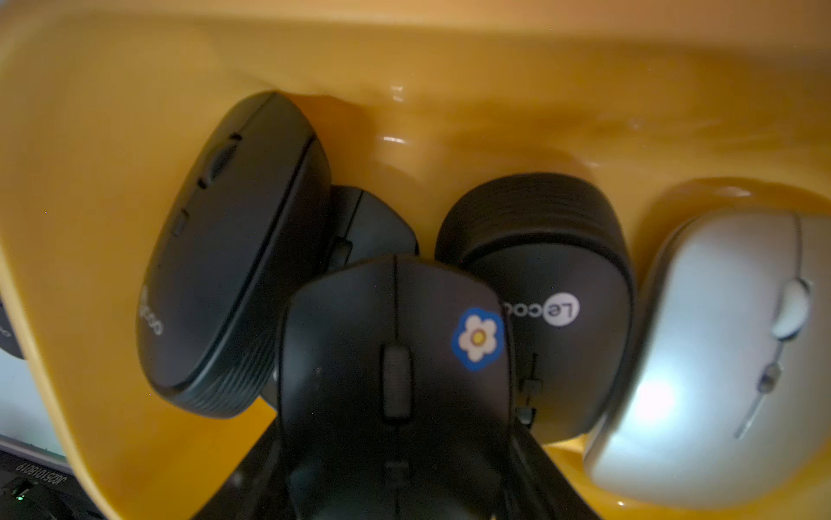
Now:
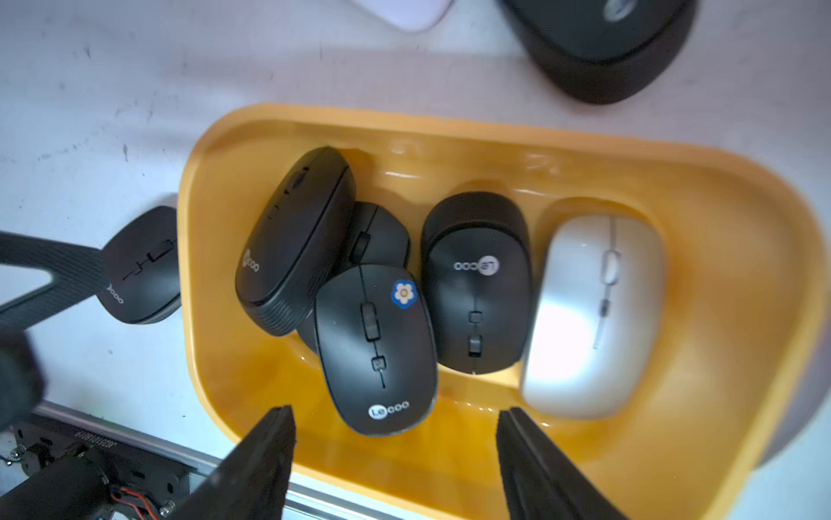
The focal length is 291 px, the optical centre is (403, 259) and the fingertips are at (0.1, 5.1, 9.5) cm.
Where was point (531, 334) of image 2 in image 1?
[623, 410]
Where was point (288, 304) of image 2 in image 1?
[232, 376]
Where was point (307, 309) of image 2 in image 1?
[266, 374]
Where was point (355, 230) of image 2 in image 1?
[329, 237]
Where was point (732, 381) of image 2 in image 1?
out of view
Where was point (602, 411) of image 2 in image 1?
[709, 501]
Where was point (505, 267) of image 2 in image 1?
[590, 312]
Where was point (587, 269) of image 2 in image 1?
[743, 312]
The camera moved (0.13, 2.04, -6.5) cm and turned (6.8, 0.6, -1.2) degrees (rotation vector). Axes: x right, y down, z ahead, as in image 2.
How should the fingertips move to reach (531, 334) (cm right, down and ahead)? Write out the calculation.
Same point in image 1: (623, 410)
Lens distortion: small
Without the rotation = (623, 410) rotated by (-6.8, -0.6, 1.2) degrees = (630, 460)
Disparity in y = 460 - 334 = 126 px
Pixels from centre = 460 - 259 = 201 px
Depth = (focal length * move down - pixels from centre * move ahead) / disparity = (291 * 2.04 - 201 * (-6.5)) / 126 = (593.64 - (-1306.5)) / 126 = 1900.14 / 126 = 15.1 cm
Right of the camera ≈ 6.7 cm
Down from the camera ≈ 3.6 cm
From the fingertips = (right, down, depth) - fingertips = (6.7, 3.6, 15.1) - (0.1, 5.1, 9.5) = (6.6, -1.5, 5.6) cm
Is that point where the fingertips would close? no
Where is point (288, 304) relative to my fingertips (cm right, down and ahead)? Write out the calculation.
Same point in image 1: (232, 376)
Lens distortion: small
Without the rotation = (232, 376) rotated by (-6.8, -0.6, 1.2) degrees = (215, 415)
Disparity in y = 415 - 304 = 111 px
Pixels from centre = 415 - 259 = 156 px
Depth = (focal length * move down - pixels from centre * move ahead) / disparity = (291 * 2.04 - 156 * (-6.5)) / 111 = (593.64 - (-1014)) / 111 = 1607.64 / 111 = 14.5 cm
Right of the camera = (x - centre x) * depth / focal length = (288 - 403) * 14.5 / 291 = -5.7 cm
Down from the camera = (y - centre y) * depth / focal length = (304 - 259) * 14.5 / 291 = 2.2 cm
From the fingertips = (right, down, depth) - fingertips = (-5.7, 2.2, 14.5) - (0.1, 5.1, 9.5) = (-5.8, -2.9, 5.0) cm
Is that point where the fingertips would close? no
